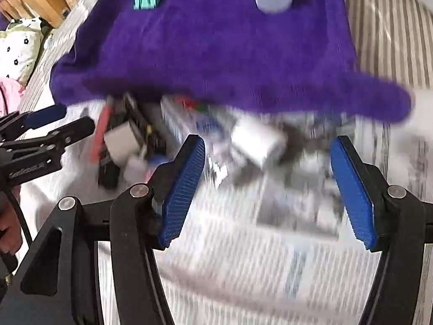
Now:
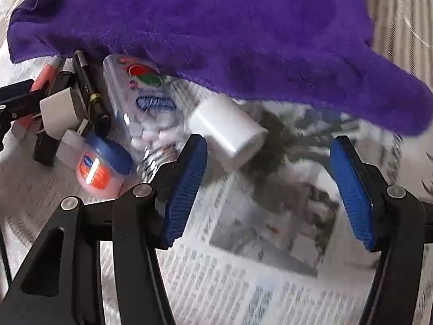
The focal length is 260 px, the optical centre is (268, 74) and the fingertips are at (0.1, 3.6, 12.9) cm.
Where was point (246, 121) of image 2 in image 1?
[271, 131]
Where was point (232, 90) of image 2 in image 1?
[257, 109]
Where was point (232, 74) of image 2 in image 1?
[255, 98]
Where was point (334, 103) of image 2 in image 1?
[334, 109]
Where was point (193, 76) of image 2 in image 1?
[227, 102]
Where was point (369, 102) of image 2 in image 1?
[360, 106]
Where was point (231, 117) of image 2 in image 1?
[259, 129]
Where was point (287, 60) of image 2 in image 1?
[296, 85]
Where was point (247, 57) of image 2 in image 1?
[265, 85]
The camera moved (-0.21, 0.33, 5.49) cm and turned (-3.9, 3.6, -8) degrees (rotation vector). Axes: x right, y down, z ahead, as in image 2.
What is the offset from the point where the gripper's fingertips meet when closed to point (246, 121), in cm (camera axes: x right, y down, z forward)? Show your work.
In image 1: (271, 131)
Lens distortion: small
Without the rotation = (271, 131) rotated by (3.9, -3.6, 8) degrees = (248, 112)
Shift in y = 112 - 121 = -9 px, too small to triangulate
Depth by eye ≈ 12.3 cm
Right of the camera = (x - centre x) · depth / focal length = (246 - 268) · 12.3 / 260 = -1.0 cm
Down from the camera = (y - centre y) · depth / focal length = (121 - 74) · 12.3 / 260 = 2.2 cm
From the fingertips = (right, down, depth) - fingertips = (-1.0, 2.2, 12.3) - (0.1, 3.6, 12.9) = (-1.1, -1.4, -0.6) cm
Between the fingers? maybe
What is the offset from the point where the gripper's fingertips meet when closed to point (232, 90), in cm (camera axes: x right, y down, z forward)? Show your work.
In image 1: (257, 109)
Lens distortion: small
Without the rotation = (257, 109) rotated by (3.9, -3.6, 8) degrees = (237, 88)
Shift in x = 237 - 232 = 5 px, too small to triangulate
Depth by eye ≈ 14.8 cm
Right of the camera = (x - centre x) · depth / focal length = (232 - 268) · 14.8 / 260 = -2.0 cm
Down from the camera = (y - centre y) · depth / focal length = (90 - 74) · 14.8 / 260 = 0.9 cm
From the fingertips = (right, down, depth) - fingertips = (-2.0, 0.9, 14.8) - (0.1, 3.6, 12.9) = (-2.1, -2.7, 1.9) cm
Between the fingers? no
